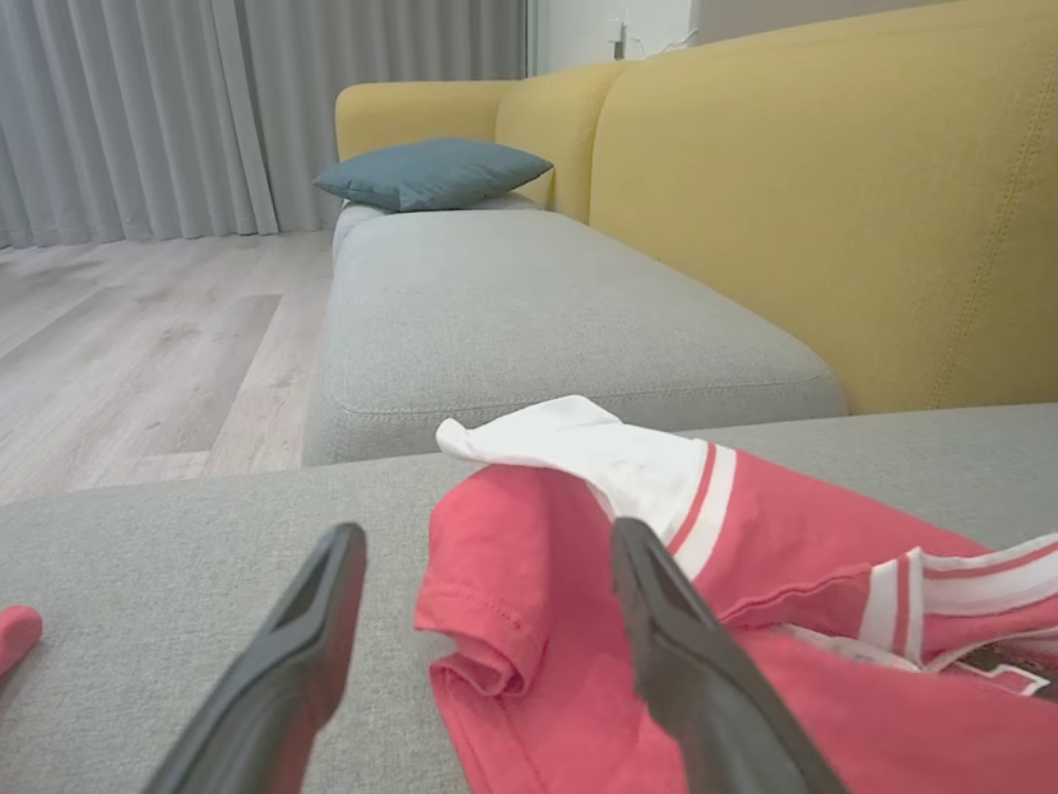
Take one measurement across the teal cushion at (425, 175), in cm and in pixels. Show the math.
Physical span ≈ 66.5 cm
Endpoints: (314, 181), (552, 169)
Span in the image = √((552 − 314)² + (181 − 169)²) = 238 px
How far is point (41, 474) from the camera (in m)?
1.149
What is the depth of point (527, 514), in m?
0.238
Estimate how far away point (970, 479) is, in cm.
35.4
